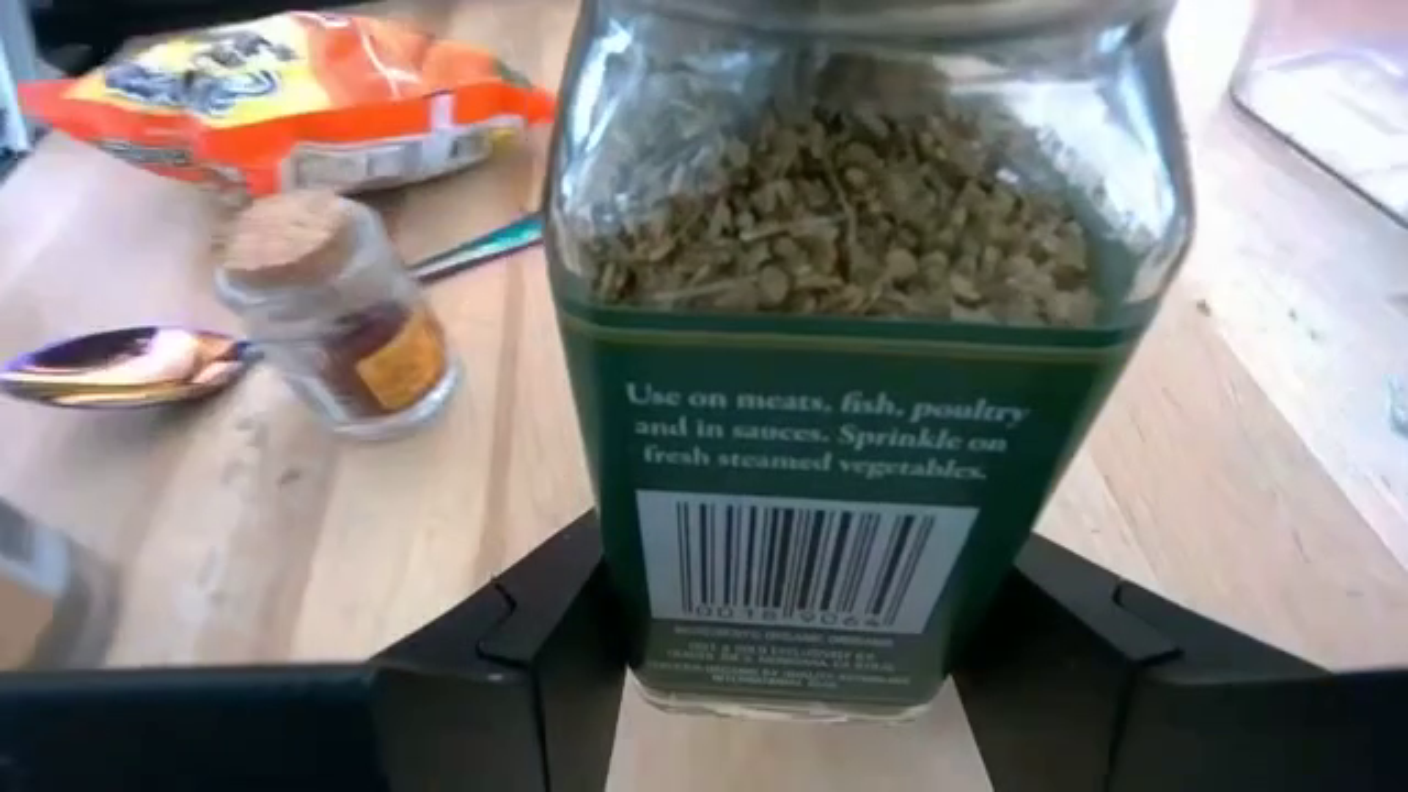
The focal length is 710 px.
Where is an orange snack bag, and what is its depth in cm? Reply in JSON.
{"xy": [295, 100], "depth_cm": 20.6}
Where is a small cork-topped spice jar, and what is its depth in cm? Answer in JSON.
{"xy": [320, 287], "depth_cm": 15.7}
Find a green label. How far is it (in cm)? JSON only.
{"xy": [828, 454], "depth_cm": 5.9}
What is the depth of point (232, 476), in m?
0.19
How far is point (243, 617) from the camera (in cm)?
16.1
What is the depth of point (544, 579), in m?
0.07
